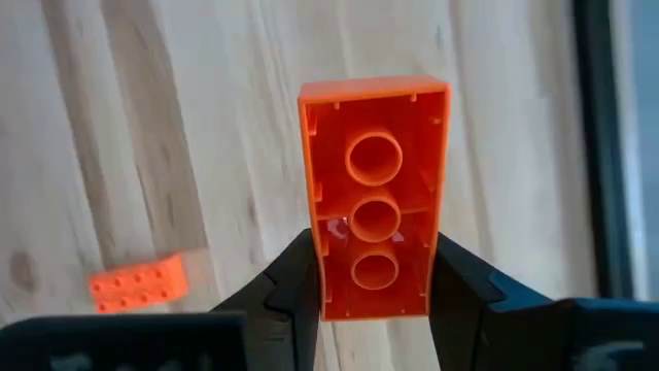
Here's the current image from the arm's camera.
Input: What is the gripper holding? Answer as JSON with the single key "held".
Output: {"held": "orange toy brick"}
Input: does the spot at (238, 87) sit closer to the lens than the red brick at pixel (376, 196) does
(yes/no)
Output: no
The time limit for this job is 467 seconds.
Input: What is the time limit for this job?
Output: 467 seconds
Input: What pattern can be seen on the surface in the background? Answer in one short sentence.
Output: It has a pale wood grain with darker brown streaks.
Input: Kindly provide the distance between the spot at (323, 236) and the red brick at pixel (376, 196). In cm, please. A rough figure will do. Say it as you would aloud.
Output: two centimetres
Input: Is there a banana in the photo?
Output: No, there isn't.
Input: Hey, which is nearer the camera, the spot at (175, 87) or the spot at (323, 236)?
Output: the spot at (323, 236)
